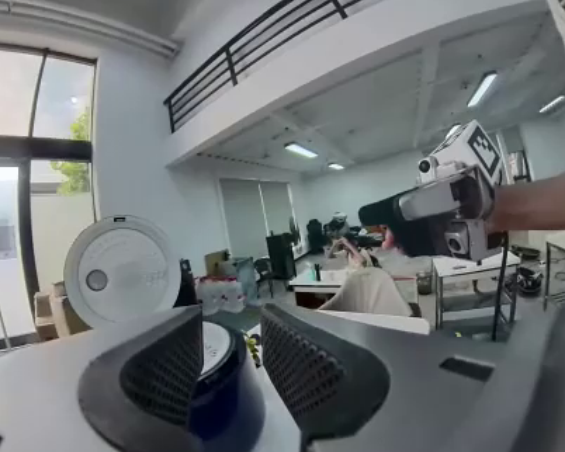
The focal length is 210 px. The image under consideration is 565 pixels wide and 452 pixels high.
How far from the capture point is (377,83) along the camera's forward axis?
2433 mm

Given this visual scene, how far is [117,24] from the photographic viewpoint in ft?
5.759

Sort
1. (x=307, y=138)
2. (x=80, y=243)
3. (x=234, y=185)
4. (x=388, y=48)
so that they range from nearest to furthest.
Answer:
(x=80, y=243)
(x=388, y=48)
(x=307, y=138)
(x=234, y=185)

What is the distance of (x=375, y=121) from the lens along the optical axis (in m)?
3.674

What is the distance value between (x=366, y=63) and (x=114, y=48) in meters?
4.055

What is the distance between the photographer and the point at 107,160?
87.64 inches

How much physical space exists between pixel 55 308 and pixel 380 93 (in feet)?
14.791

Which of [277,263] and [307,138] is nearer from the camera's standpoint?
[307,138]

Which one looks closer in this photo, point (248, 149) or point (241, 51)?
point (241, 51)

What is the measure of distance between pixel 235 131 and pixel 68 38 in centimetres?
324.8

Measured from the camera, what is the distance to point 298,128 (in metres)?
3.059

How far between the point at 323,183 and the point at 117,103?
5984 mm

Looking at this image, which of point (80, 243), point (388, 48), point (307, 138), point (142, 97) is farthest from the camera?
point (307, 138)

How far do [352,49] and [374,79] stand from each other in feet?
3.234

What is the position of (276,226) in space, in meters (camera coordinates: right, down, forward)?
(-0.164, 0.022, 5.730)

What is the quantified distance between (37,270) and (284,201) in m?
5.849

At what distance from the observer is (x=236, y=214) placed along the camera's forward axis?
4.463 m

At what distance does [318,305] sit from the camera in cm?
231.3

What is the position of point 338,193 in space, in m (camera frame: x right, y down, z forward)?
(1.763, -1.011, 6.707)

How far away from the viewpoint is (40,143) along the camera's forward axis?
1.489 m

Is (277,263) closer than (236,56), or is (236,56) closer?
(236,56)

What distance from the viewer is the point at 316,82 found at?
182.3cm

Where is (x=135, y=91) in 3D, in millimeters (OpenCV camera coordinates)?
(-2405, -2301, 2576)
